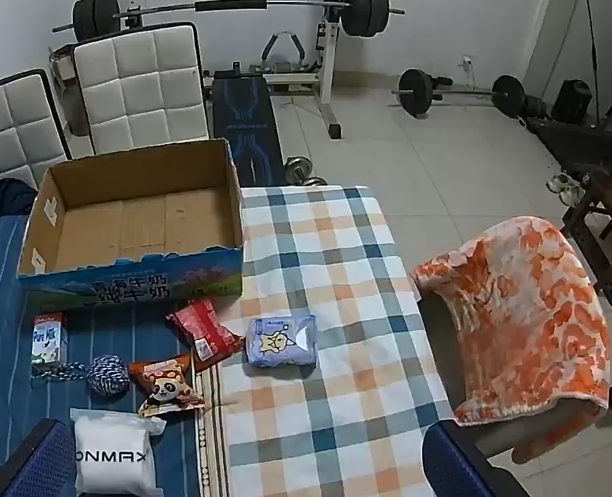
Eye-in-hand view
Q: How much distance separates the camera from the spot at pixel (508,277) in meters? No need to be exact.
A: The spot at pixel (508,277) sits about 0.70 m away.
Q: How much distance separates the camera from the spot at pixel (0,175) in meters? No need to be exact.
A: The spot at pixel (0,175) sits about 1.03 m away.
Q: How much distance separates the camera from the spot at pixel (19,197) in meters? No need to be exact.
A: The spot at pixel (19,197) sits about 1.01 m away.
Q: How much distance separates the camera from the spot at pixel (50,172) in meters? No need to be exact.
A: The spot at pixel (50,172) sits about 0.63 m away.
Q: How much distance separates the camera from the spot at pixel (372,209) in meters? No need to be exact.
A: The spot at pixel (372,209) sits about 0.77 m away.
